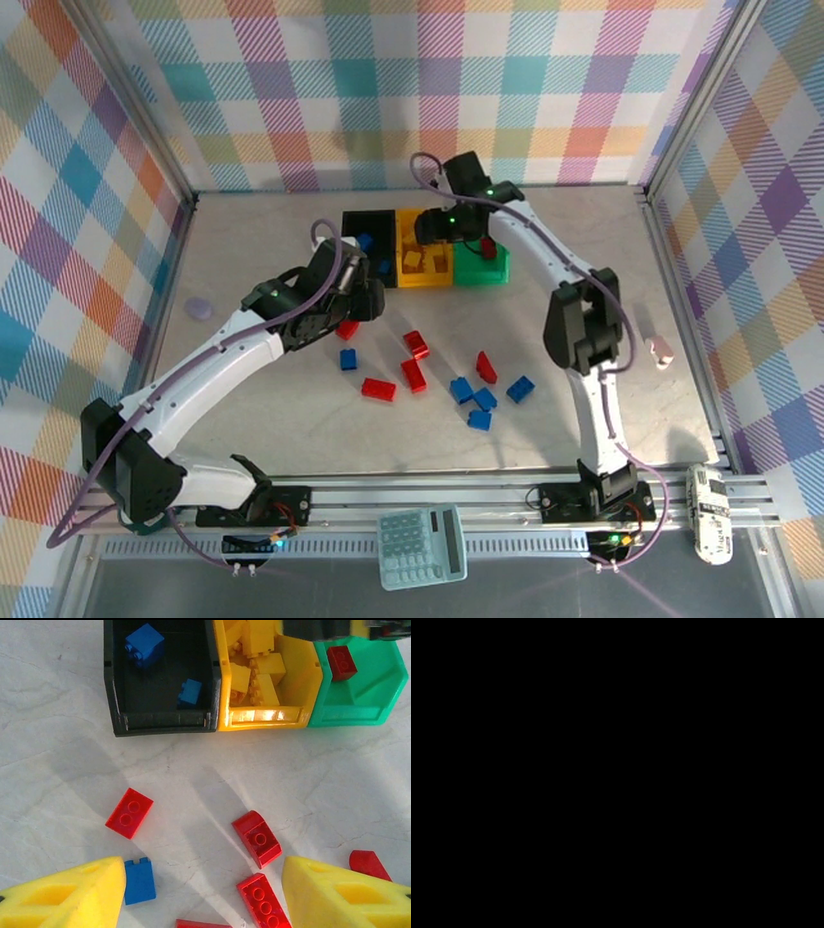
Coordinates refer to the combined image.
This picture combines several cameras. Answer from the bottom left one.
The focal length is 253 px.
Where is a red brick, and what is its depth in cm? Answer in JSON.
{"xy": [342, 663], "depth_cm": 37.7}
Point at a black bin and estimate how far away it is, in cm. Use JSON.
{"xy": [163, 723], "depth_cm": 29.2}
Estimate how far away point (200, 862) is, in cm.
29.3
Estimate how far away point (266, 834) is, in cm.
29.3
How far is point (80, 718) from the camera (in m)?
0.313
